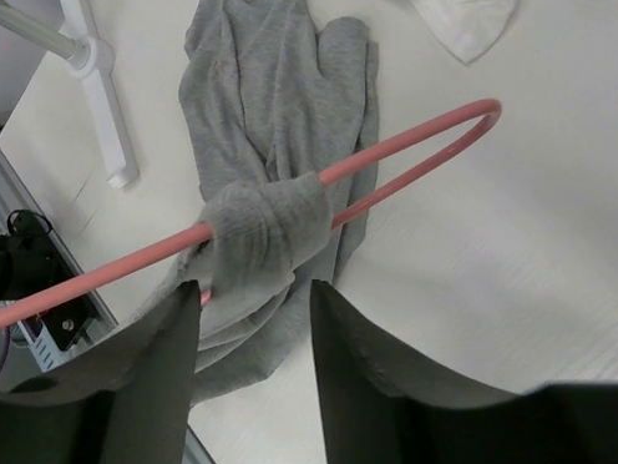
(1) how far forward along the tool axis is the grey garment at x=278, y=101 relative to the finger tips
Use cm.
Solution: About 30.8 centimeters along the axis.
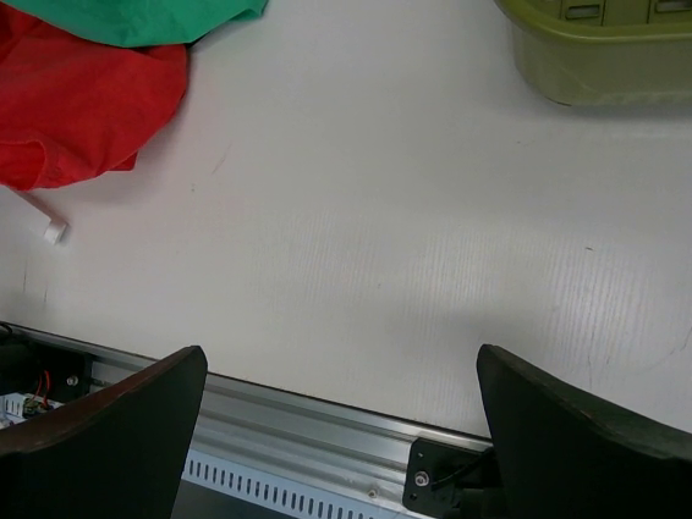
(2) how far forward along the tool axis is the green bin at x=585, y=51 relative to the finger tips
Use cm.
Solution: About 21.3 centimeters along the axis.
